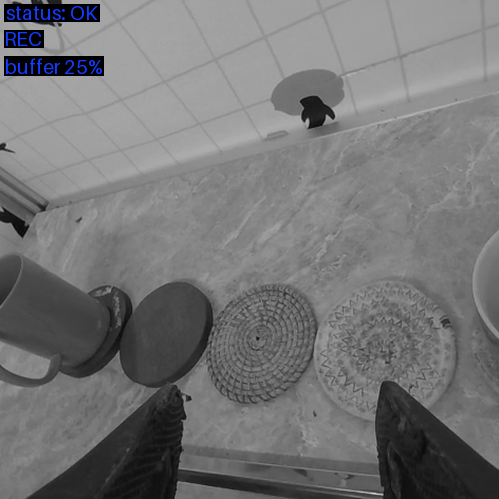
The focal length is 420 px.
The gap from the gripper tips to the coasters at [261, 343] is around twenty-seven centimetres.
